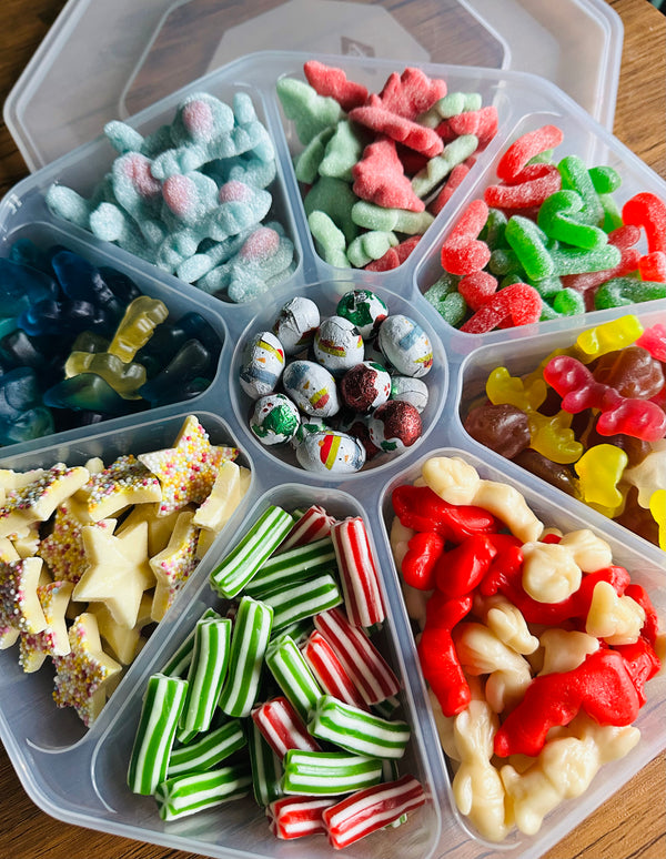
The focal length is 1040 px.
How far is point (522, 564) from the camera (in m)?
0.325
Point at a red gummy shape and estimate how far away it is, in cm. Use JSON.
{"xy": [566, 701], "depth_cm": 30.7}
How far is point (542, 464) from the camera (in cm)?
35.4
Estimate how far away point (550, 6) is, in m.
0.441
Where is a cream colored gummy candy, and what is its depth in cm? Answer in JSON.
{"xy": [478, 771], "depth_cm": 30.9}
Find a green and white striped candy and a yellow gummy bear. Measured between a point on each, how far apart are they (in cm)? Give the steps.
Green and white striped candy: pixel (155, 733), depth: about 31.6 cm
Yellow gummy bear: pixel (538, 424), depth: about 35.9 cm
Offset across the image: about 15.7 cm
Depth offset = 35.9 - 31.6 = 4.3 cm
Distance = sqrt(offset across the image^2 + depth offset^2) = sqrt(15.7^2 + 4.3^2) = 16.3 cm
